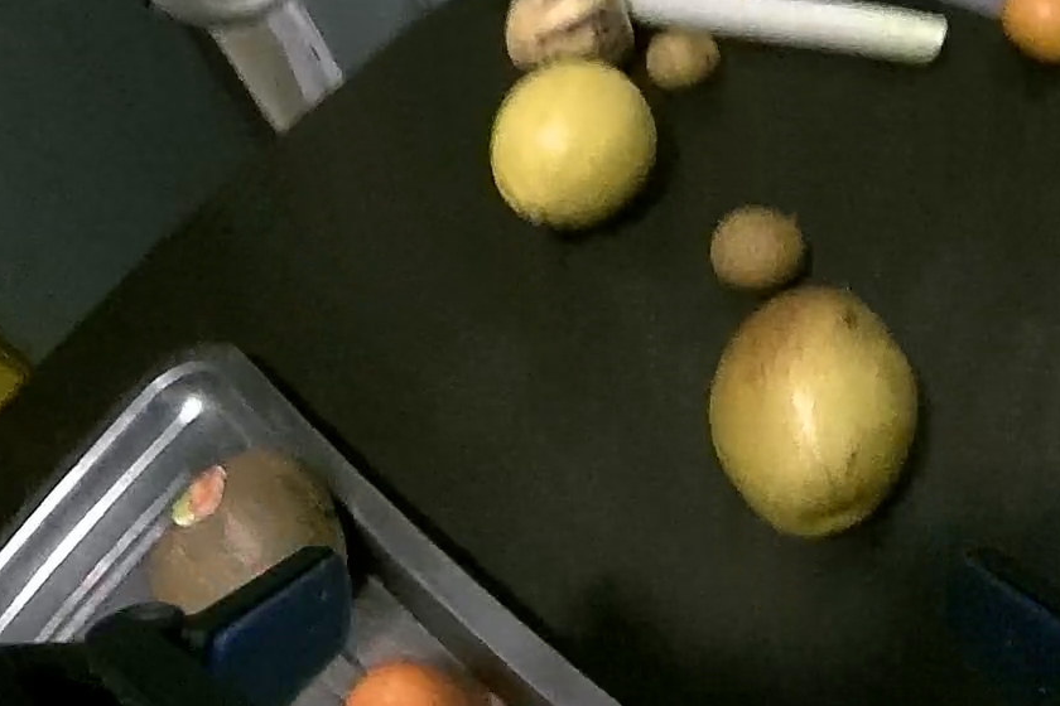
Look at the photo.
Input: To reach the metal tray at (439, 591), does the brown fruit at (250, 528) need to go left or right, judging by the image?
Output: right
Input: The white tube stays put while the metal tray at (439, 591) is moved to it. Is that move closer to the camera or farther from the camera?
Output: farther
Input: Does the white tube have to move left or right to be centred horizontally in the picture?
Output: left
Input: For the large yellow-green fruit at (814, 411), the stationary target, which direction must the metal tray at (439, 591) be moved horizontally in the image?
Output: right
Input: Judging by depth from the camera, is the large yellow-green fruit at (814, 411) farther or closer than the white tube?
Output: closer
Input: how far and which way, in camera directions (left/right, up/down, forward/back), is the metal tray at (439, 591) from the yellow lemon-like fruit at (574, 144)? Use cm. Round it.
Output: 3 left, then 13 down, then 5 back
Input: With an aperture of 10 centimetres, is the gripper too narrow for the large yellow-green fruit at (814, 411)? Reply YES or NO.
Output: NO
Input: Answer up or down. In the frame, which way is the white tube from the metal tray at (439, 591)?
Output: up
